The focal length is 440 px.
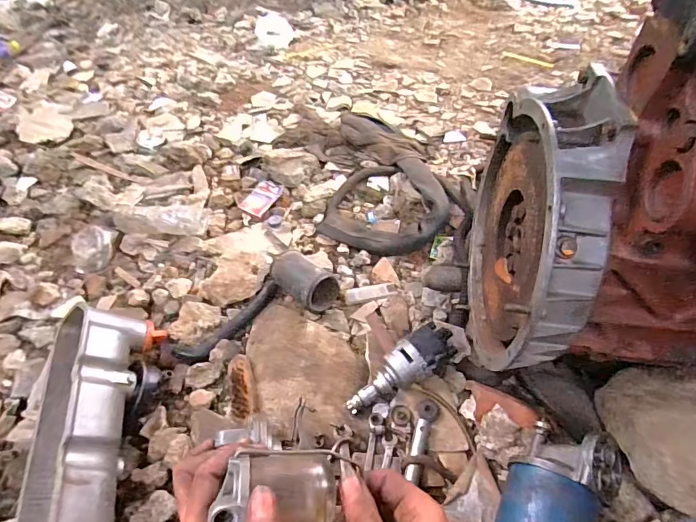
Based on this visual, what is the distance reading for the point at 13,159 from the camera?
1199mm

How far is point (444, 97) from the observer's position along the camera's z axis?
1342mm

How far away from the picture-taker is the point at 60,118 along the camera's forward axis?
1.351m

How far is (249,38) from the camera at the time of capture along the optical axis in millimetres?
1753

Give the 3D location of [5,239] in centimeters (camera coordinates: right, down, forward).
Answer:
(-71.4, -4.6, 98.2)

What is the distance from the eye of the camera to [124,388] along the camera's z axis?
25.50 inches

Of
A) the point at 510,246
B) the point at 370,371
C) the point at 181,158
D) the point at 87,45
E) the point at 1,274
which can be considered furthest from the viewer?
the point at 87,45

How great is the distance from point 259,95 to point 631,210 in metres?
1.205

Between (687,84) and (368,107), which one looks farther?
(368,107)

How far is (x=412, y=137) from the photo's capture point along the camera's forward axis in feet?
3.876

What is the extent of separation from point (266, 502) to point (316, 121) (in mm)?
1107

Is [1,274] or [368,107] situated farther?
[368,107]

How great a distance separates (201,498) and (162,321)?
1.907 ft

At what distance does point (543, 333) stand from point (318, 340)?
1.318 ft

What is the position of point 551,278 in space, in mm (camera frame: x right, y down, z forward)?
(205, 18, 429)

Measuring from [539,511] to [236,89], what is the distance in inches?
54.85

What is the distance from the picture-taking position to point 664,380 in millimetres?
514

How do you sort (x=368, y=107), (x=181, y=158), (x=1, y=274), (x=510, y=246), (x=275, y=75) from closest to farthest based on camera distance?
(x=510, y=246), (x=1, y=274), (x=181, y=158), (x=368, y=107), (x=275, y=75)

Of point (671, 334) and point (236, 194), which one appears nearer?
point (671, 334)

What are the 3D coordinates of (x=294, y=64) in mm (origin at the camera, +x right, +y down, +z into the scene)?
(-184, -691, 1568)

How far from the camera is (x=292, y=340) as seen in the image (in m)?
0.771

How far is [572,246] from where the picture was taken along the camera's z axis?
0.424m

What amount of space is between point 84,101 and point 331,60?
80.7cm
